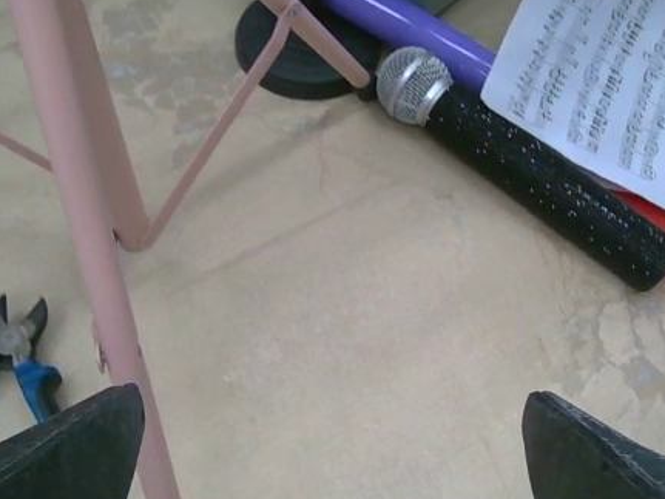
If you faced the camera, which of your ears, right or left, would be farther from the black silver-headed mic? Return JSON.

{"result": "right"}

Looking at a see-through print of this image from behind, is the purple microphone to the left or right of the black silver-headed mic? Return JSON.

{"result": "right"}

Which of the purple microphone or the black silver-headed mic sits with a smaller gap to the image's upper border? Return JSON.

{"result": "the purple microphone"}

